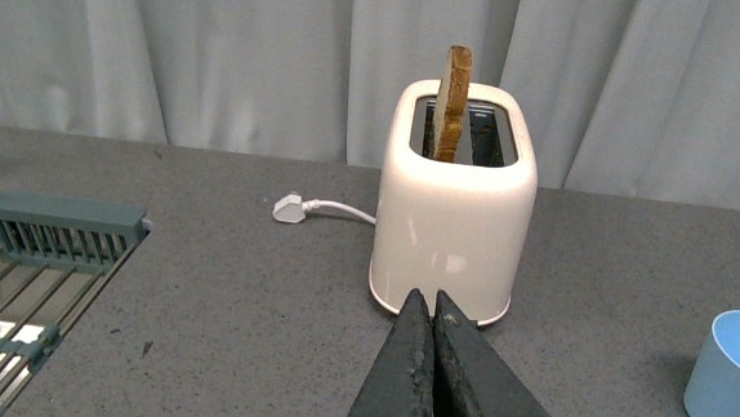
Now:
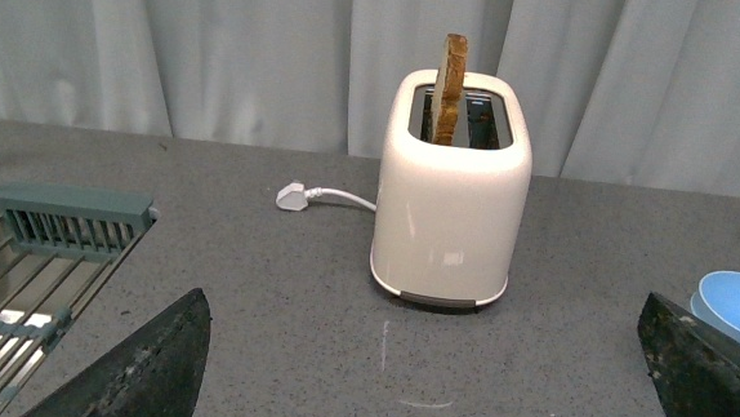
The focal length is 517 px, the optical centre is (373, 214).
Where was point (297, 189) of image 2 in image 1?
[294, 201]
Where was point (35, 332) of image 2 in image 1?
[23, 348]
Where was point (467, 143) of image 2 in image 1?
[470, 159]
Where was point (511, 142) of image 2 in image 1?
[515, 158]
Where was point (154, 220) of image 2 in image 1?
[147, 231]
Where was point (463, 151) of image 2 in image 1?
[466, 168]
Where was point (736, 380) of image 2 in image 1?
on the gripper
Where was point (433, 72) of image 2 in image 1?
[435, 83]
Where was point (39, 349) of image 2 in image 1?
[25, 367]
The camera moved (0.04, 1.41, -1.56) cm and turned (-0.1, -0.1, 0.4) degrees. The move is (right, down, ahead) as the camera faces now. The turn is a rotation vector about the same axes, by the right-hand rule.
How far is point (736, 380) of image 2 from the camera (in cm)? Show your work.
In image 1: it moves with the camera, so can't triangulate
Estimated depth: about 7.5 cm
